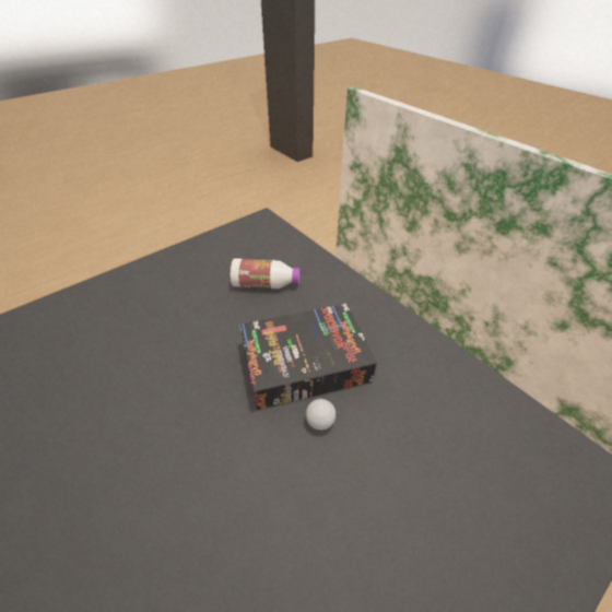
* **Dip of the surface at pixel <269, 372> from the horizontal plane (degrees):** 0°
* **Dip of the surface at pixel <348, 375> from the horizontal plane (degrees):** 89°
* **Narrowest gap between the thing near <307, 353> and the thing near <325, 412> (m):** 0.022 m
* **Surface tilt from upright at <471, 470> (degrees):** 90°
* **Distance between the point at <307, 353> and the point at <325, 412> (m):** 0.098 m
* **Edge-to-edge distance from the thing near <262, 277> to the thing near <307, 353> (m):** 0.107 m
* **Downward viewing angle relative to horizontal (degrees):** 45°
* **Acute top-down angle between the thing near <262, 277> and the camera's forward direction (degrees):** 86°
